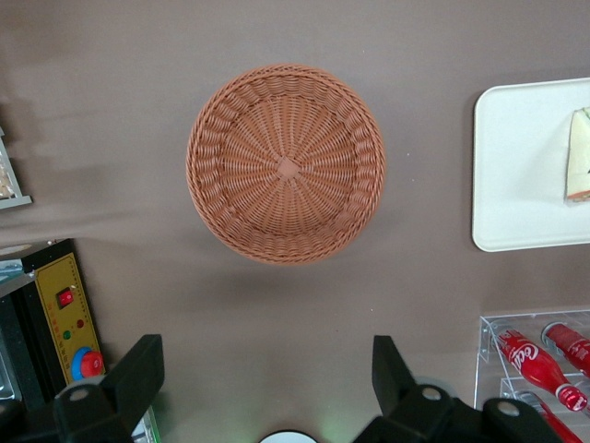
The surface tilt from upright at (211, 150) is 33 deg.
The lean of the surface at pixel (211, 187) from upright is 34 deg.
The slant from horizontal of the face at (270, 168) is 4 deg.
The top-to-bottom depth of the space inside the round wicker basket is 1.8 inches.
